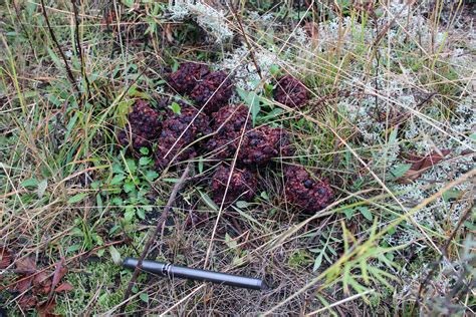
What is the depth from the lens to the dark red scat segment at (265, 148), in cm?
48.8
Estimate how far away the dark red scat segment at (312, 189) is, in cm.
46.9
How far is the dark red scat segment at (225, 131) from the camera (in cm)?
50.4
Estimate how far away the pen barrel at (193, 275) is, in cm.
43.0
